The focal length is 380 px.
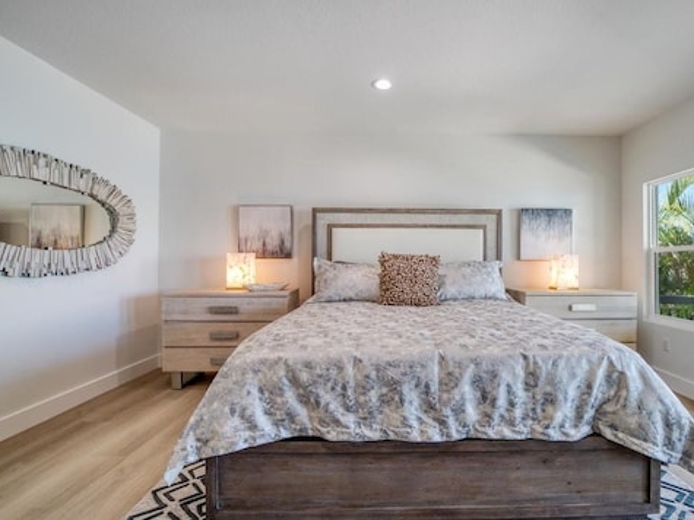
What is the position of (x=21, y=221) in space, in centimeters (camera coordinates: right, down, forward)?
(-202, -24, 264)

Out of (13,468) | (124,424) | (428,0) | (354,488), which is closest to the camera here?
(354,488)

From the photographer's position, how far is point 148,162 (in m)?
3.82

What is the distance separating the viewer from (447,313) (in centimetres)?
238

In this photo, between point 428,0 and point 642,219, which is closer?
point 428,0

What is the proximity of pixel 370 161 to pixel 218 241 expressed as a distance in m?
1.72

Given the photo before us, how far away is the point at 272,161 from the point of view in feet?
12.7

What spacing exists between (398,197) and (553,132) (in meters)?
1.66

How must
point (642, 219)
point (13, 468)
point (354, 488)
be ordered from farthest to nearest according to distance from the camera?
1. point (642, 219)
2. point (13, 468)
3. point (354, 488)

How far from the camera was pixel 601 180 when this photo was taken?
11.6 ft

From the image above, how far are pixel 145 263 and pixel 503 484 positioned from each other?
3.53 m

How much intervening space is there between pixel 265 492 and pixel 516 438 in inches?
39.9

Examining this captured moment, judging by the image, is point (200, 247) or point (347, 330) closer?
point (347, 330)

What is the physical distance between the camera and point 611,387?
140 cm

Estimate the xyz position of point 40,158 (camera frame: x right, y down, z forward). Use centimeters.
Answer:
(-198, -67, 274)

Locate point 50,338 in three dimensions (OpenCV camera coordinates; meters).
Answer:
(-2.00, 0.54, 2.85)

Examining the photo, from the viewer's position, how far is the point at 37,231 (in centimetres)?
274

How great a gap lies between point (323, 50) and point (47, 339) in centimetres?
266

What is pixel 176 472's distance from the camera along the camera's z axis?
144cm

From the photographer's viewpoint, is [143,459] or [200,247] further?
[200,247]

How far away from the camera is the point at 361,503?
1490 millimetres

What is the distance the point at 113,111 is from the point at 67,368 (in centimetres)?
206

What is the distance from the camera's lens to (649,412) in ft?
4.37
